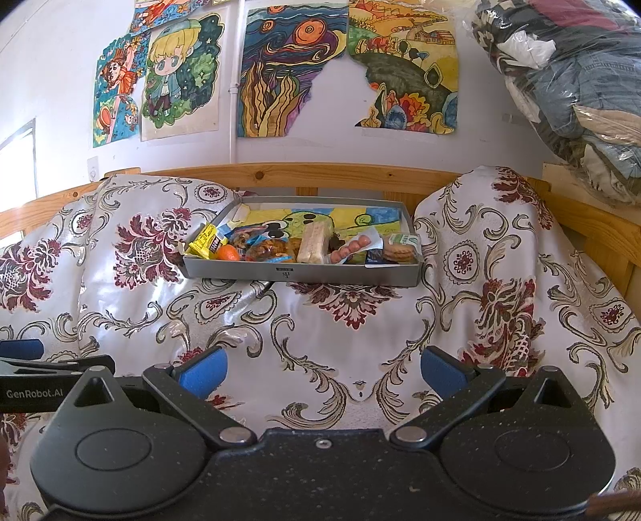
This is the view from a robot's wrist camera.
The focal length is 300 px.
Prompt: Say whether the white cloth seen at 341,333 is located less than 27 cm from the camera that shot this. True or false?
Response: False

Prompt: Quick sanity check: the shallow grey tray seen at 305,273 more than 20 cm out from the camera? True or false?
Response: True

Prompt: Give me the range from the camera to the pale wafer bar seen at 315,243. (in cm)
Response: 43.4 cm

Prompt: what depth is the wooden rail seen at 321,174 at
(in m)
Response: 0.615 m

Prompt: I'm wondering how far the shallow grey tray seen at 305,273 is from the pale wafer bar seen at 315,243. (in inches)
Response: 2.1 in

